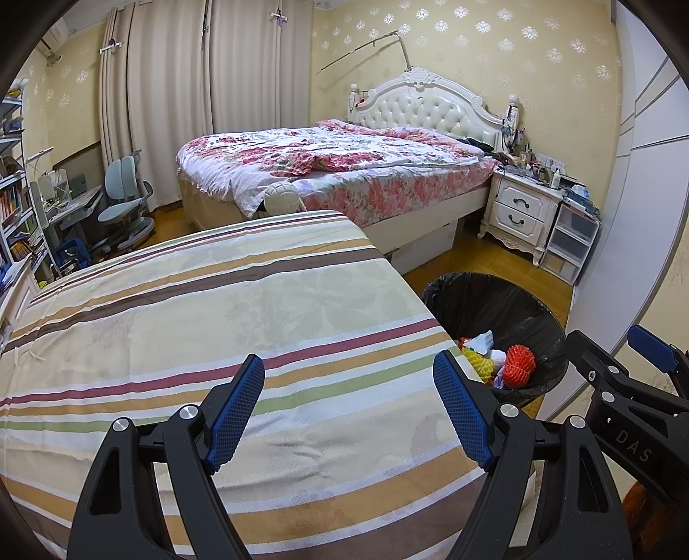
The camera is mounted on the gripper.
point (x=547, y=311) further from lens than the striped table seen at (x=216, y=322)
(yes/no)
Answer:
yes
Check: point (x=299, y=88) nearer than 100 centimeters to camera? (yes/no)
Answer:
no
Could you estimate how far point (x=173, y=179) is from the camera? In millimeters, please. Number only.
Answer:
2159
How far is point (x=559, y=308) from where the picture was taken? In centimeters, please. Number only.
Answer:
120.3
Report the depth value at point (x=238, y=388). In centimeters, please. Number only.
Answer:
8.7
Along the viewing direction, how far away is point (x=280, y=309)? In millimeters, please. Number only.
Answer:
270
